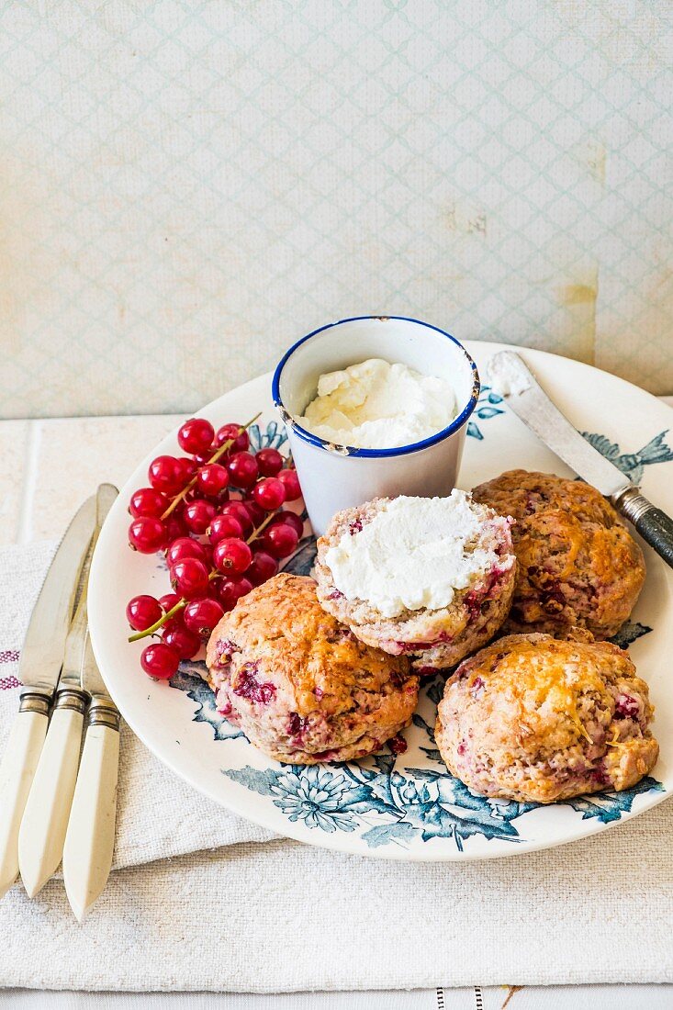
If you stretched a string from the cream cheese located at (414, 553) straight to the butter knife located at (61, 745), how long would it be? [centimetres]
13.5 cm

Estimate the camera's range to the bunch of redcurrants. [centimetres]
52.6 cm

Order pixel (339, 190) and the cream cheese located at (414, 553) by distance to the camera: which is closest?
the cream cheese located at (414, 553)

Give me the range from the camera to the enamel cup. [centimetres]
47.6 cm

